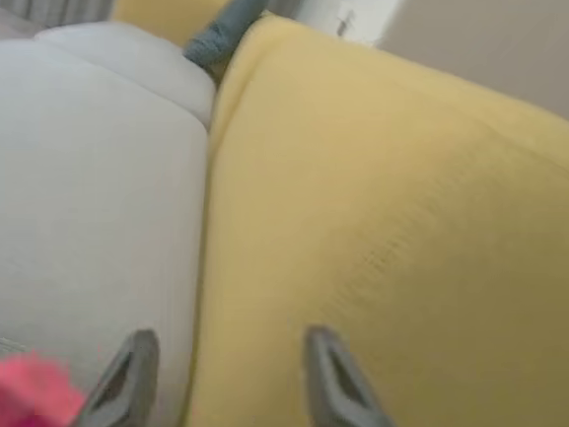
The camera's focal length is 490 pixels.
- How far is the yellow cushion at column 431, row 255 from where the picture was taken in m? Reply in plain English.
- 0.33 metres, roughly.
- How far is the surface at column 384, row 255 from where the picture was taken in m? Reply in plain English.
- 0.34 metres, roughly.
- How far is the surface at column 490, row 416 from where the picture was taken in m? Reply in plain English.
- 0.37 metres, roughly.
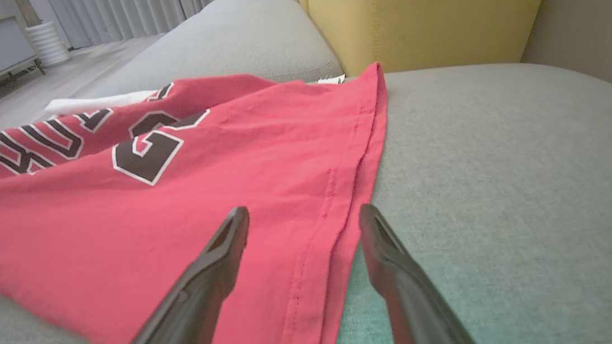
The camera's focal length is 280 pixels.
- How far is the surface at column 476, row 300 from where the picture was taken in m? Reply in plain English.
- 0.12 metres, roughly.
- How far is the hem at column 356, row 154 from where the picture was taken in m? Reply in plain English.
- 0.20 metres, roughly.
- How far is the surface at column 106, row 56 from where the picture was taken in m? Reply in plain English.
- 2.62 metres, roughly.
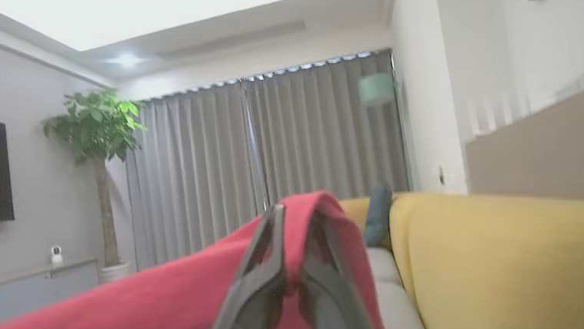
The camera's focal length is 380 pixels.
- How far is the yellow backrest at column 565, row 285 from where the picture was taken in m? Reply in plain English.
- 0.43 metres, roughly.
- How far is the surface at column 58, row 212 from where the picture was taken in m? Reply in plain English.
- 3.14 metres, roughly.
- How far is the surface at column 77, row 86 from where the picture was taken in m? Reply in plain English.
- 3.62 metres, roughly.
